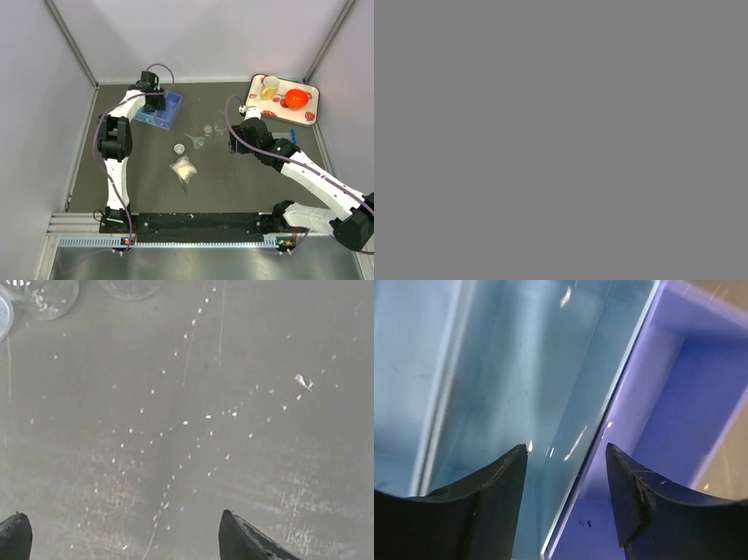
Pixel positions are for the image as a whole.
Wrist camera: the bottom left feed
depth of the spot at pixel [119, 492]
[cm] 31.5
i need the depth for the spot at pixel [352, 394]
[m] 0.322
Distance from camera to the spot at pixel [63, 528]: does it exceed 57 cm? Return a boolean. False
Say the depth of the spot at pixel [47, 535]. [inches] 12.3
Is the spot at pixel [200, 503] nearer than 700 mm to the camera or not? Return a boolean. True
